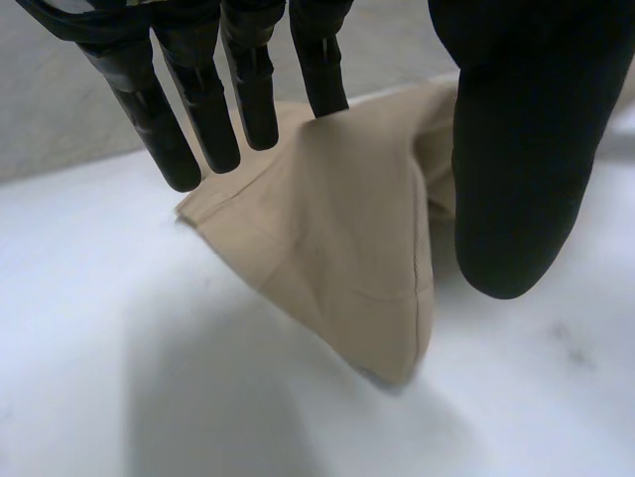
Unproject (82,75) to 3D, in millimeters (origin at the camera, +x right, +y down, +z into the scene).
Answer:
(-363, -257, 595)

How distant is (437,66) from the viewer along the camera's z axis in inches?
34.40

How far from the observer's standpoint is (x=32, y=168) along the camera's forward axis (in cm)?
61.0

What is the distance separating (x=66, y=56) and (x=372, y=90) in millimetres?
552

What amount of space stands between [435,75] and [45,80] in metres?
0.75

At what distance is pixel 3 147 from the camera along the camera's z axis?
0.58 m

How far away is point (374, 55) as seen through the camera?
79.6cm

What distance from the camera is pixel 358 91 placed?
810mm

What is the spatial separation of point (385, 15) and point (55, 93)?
2.007 feet

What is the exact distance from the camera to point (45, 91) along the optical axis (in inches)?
22.95

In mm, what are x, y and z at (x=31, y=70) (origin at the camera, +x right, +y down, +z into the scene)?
(-421, -252, 566)

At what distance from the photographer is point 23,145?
595 millimetres

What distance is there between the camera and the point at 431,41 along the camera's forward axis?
0.84m

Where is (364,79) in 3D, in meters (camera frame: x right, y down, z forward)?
(0.096, -0.336, 0.806)

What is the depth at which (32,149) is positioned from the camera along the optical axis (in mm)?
601

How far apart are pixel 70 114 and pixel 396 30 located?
0.63 metres
